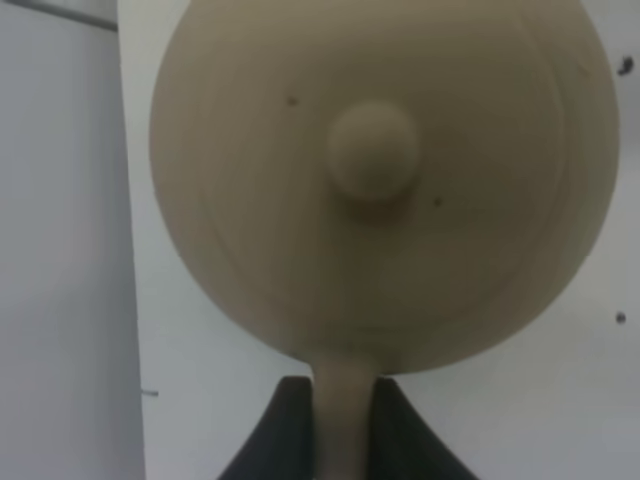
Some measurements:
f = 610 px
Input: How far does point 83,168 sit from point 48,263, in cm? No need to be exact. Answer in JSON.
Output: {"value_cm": 4}
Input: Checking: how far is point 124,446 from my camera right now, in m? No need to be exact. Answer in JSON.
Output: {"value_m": 0.24}
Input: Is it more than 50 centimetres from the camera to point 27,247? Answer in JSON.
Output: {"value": false}
